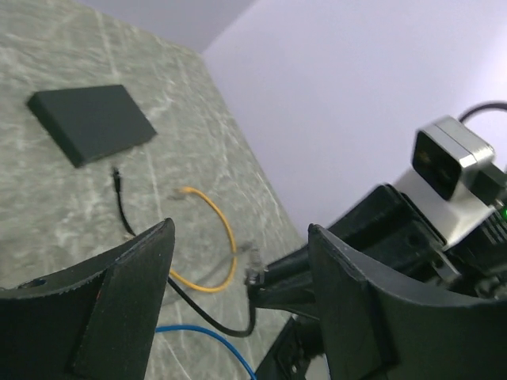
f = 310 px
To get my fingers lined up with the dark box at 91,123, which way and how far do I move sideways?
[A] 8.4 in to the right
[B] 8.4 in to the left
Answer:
B
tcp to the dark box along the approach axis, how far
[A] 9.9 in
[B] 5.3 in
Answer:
A
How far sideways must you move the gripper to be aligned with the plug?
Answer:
0.3 in to the right
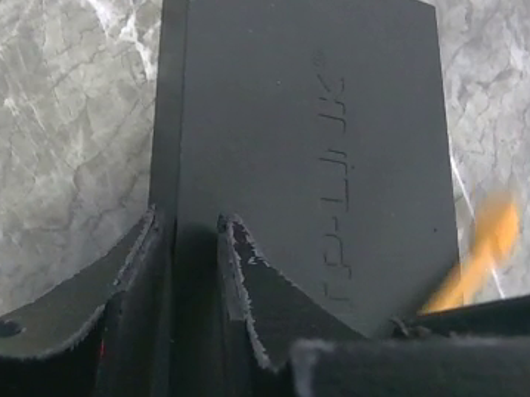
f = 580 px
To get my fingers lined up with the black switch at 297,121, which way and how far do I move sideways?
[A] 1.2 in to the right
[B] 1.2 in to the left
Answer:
A
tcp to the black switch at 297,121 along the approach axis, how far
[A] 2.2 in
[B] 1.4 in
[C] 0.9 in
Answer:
B
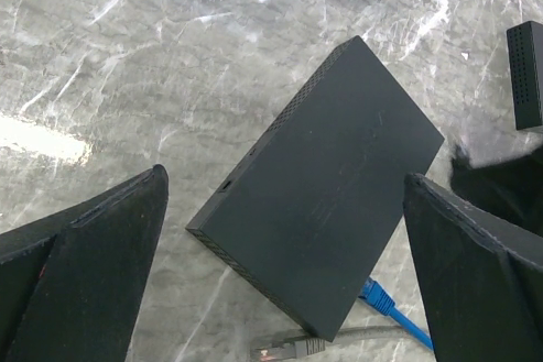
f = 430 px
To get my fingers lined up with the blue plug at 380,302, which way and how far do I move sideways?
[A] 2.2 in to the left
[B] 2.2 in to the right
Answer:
B
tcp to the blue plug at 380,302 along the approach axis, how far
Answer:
0.2 in
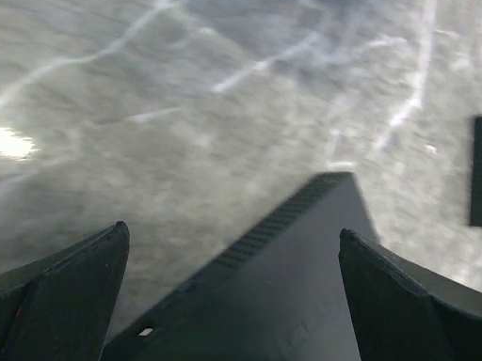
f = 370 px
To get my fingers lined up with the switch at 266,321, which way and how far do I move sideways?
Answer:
0.6 in to the right
